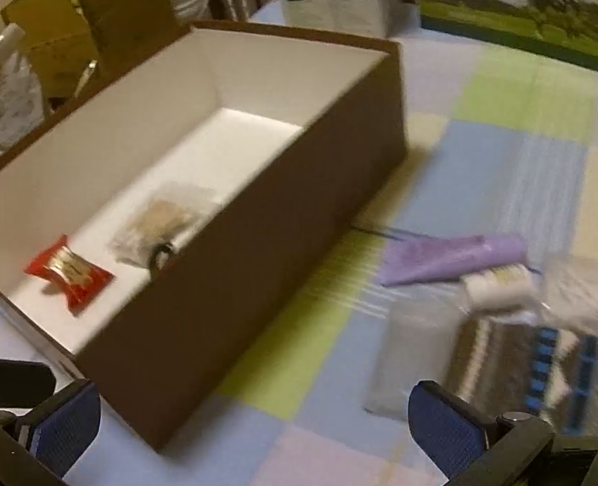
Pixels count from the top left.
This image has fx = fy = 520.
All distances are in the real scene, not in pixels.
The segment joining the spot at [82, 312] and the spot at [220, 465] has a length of eight inches.
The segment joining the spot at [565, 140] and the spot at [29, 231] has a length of twenty-one inches.
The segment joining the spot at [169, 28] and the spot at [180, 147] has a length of forty-two inches.
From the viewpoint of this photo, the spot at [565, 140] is eighteen inches away.
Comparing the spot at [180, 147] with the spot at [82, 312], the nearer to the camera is the spot at [82, 312].
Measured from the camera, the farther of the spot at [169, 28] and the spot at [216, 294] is the spot at [169, 28].
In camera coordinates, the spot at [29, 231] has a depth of eighteen inches.
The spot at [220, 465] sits twelve inches from the camera.
